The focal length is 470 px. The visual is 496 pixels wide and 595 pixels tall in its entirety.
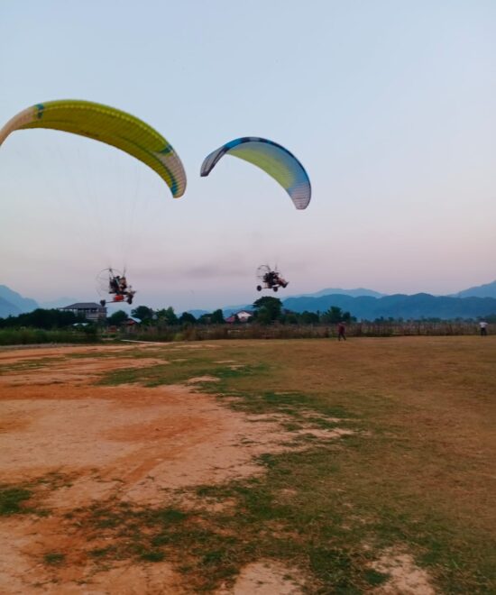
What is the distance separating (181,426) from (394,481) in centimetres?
448

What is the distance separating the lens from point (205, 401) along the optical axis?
39.8ft

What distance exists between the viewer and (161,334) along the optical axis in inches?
1660

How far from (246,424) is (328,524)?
4584mm

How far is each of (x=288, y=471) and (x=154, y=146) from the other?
11.9 meters

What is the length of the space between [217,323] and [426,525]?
7051cm

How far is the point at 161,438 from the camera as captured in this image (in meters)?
8.72

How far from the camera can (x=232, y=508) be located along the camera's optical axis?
5.62 metres

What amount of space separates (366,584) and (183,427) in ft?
19.1

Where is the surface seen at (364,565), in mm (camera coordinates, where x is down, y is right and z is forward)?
(2572, 1119, 4465)

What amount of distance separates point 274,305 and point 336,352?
4896 centimetres

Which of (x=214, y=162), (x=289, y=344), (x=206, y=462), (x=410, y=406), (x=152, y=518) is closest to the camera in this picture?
(x=152, y=518)

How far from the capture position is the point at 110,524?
5.20 meters

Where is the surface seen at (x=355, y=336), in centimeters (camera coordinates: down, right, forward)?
(307, 844, 3647)

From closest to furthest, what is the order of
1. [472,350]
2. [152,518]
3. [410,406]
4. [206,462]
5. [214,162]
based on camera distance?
[152,518]
[206,462]
[410,406]
[214,162]
[472,350]

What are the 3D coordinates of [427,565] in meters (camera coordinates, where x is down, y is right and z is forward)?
(2.59, 1.74, 4.50)

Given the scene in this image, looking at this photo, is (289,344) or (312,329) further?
(312,329)

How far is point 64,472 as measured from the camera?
690 centimetres

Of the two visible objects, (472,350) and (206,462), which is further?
(472,350)

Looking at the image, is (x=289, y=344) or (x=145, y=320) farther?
(x=145, y=320)

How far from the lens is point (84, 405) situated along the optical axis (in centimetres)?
1189

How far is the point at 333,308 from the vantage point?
76062 mm

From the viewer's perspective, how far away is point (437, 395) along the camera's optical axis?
13234mm
